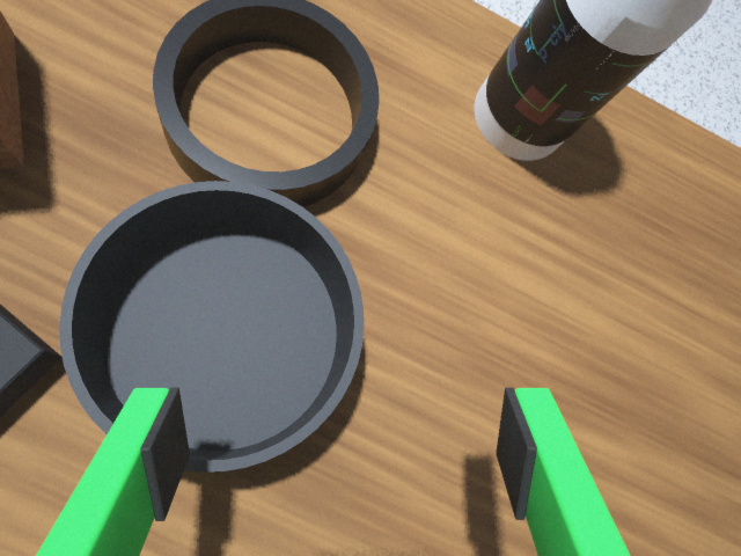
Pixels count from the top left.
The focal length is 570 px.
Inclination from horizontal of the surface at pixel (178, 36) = 1 degree
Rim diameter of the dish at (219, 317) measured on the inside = 9.1 centimeters
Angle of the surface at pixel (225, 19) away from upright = 1 degree
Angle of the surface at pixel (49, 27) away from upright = 90 degrees
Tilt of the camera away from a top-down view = 18 degrees
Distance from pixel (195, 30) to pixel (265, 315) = 12.0 centimeters
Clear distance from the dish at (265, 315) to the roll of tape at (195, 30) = 0.6 centimeters
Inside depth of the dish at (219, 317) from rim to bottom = 3.2 centimeters
